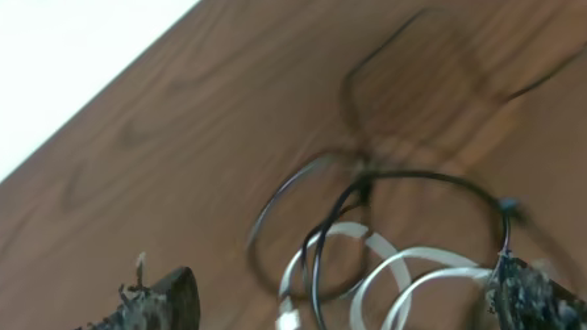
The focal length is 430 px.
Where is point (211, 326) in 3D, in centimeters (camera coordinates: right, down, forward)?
(-6.9, 13.8, 37.6)

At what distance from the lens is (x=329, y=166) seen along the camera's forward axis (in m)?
0.381

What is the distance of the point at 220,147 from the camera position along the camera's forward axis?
1.414 ft

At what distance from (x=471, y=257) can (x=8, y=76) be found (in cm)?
45.2

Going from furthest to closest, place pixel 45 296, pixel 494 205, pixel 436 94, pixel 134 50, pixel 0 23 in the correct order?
pixel 134 50 → pixel 45 296 → pixel 0 23 → pixel 436 94 → pixel 494 205

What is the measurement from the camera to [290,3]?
457mm

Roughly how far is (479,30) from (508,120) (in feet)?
0.299

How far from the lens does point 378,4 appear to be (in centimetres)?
41.5

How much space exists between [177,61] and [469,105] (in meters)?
0.318

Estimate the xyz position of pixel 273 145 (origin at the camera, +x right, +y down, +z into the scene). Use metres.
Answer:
(-0.018, -0.019, 0.409)

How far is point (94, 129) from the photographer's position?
0.501 m

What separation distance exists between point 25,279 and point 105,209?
111 millimetres

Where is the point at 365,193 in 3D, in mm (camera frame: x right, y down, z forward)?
(62, 25, 361)

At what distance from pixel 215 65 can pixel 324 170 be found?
7.06 inches

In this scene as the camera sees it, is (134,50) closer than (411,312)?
No

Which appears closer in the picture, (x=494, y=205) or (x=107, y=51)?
(x=494, y=205)

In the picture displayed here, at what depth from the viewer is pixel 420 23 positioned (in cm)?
39.2

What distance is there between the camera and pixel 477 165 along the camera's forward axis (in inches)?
13.11

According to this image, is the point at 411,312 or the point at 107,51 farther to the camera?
the point at 107,51

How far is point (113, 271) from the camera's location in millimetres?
432

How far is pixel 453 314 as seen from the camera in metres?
0.307

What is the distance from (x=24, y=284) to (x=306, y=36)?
38.6cm

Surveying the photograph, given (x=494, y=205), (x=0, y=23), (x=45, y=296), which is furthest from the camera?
(x=45, y=296)
